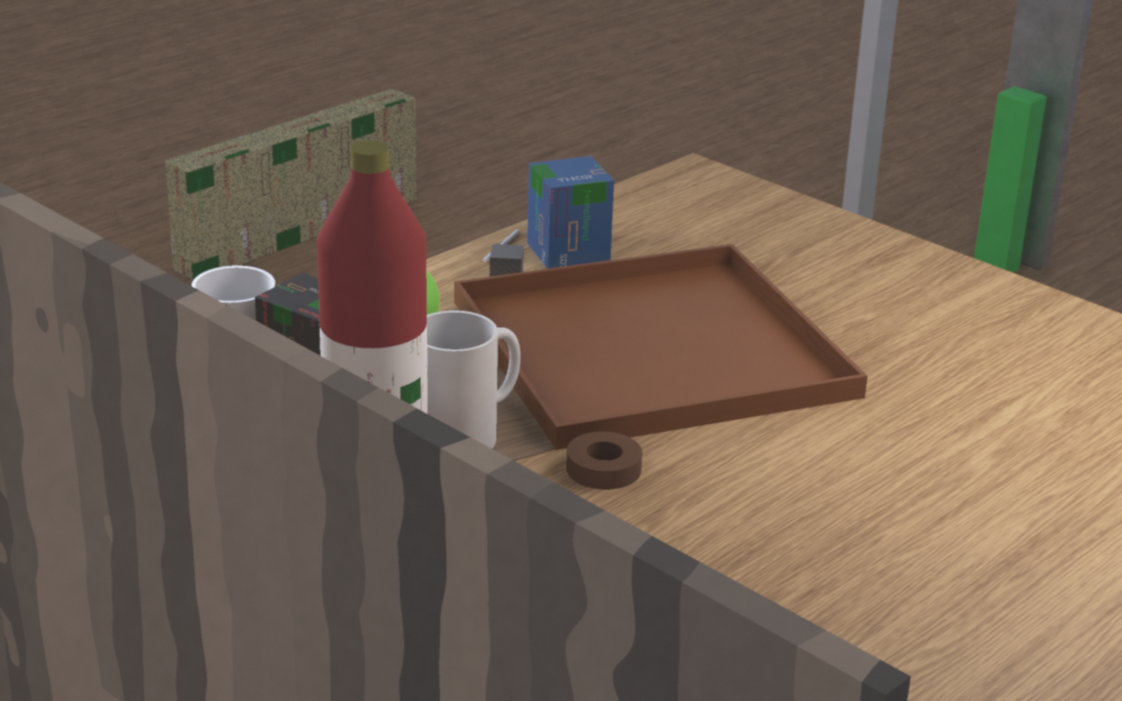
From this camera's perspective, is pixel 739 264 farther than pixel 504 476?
Yes

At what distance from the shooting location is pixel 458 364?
5.370 ft

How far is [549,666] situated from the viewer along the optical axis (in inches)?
41.13

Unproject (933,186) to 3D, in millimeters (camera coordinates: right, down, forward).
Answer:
(841, -371, 4301)

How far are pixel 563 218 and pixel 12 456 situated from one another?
738mm

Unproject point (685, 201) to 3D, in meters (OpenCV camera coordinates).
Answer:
(0.144, -0.172, 2.198)

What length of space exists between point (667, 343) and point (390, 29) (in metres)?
3.408

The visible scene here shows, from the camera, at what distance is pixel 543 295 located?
6.458 ft

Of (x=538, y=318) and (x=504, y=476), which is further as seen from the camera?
(x=538, y=318)

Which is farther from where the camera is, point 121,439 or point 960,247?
point 960,247

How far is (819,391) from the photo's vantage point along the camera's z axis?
5.845ft

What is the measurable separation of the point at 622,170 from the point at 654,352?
249.6 centimetres

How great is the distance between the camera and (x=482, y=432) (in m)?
1.681

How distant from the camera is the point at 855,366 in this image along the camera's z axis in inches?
71.22

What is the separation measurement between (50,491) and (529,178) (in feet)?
2.549

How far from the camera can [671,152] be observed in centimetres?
443.3

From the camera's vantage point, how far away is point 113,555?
4.497 feet
